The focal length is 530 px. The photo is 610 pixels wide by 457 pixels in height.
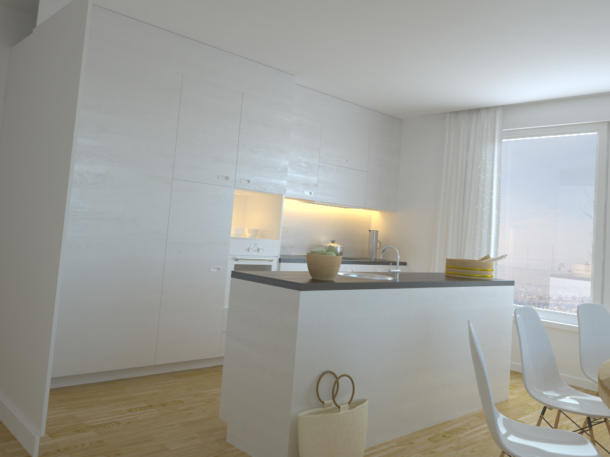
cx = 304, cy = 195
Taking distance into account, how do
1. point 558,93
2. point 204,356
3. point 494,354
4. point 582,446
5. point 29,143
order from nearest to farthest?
point 582,446, point 29,143, point 494,354, point 204,356, point 558,93

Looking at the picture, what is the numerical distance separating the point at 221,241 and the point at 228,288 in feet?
1.40

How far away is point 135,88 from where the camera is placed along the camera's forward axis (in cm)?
396

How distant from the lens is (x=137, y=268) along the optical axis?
3971mm

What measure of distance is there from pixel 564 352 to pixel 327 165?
2925 millimetres

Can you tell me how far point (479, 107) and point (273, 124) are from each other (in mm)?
2343

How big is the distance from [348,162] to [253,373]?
341cm

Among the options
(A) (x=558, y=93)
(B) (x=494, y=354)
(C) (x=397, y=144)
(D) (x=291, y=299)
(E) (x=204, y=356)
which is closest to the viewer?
(D) (x=291, y=299)

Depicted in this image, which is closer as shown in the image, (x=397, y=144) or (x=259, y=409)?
(x=259, y=409)

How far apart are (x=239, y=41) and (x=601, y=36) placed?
265 cm

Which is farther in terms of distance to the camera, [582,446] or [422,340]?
[422,340]

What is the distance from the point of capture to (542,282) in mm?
5235

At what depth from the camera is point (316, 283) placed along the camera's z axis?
275cm

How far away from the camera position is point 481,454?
3064 millimetres

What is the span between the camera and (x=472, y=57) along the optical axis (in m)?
4.21

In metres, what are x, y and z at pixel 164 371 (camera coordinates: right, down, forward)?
(-1.13, 1.42, 4.23)

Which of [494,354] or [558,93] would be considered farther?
[558,93]

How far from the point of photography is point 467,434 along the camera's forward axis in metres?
3.38

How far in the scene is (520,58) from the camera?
13.6 ft

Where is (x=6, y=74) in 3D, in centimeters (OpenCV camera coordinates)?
(-221, -89, 391)

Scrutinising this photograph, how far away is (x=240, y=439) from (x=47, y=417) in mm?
1198

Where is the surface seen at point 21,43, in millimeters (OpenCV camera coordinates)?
(-1995, -1068, 3713)

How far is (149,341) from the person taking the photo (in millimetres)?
4039
